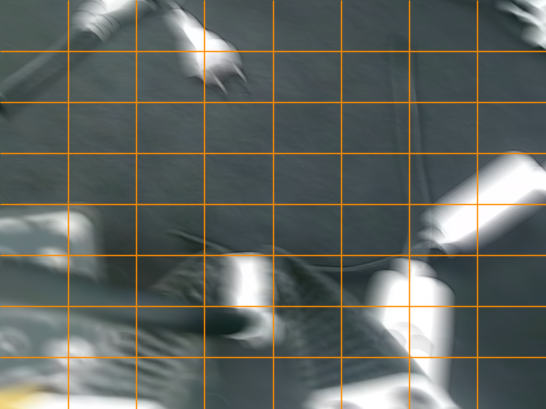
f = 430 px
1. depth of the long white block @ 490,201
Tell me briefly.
I'd say 197 mm.
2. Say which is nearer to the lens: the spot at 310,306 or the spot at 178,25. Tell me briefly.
The closer one is the spot at 310,306.
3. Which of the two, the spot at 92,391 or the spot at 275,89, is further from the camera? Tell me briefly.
My answer is the spot at 275,89.
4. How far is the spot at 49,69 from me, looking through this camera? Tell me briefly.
Depth: 249 mm.
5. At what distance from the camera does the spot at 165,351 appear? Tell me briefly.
The camera is 89 mm from the spot at 165,351.
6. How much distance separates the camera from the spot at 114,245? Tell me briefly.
It's roughly 223 mm from the lens.
